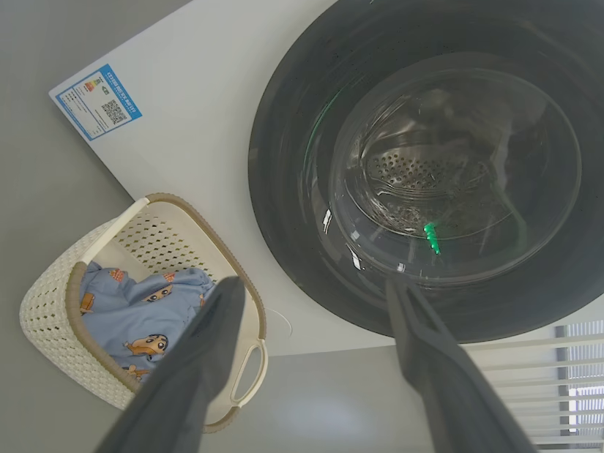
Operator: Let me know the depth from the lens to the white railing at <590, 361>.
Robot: 65.4 inches, roughly.
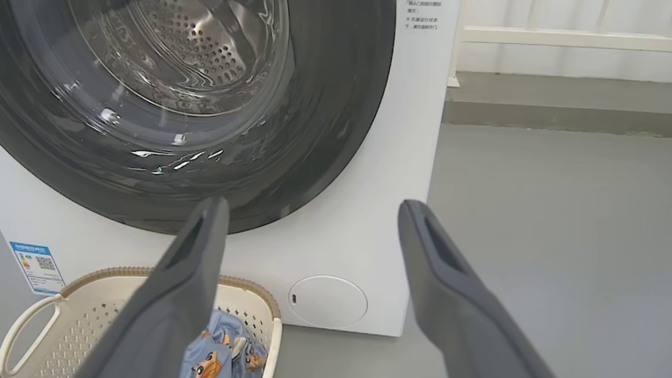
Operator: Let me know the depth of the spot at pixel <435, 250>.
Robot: 3.8 inches, roughly.
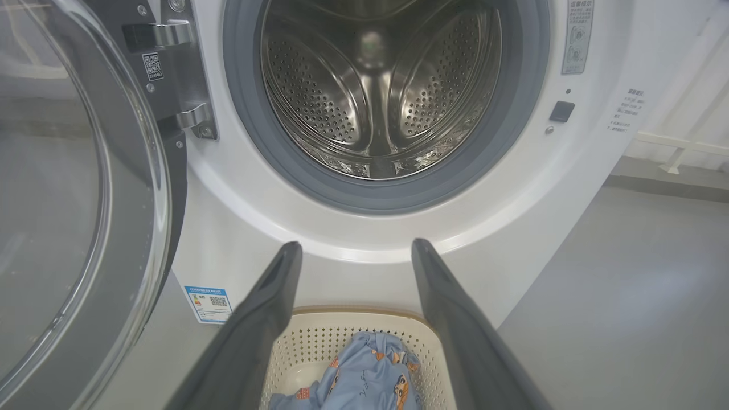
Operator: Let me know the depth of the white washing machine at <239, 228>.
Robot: 14.5 inches, roughly.
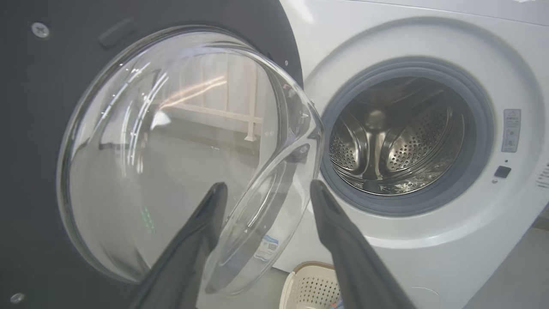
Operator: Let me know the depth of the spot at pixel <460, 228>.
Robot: 16.9 inches, roughly.
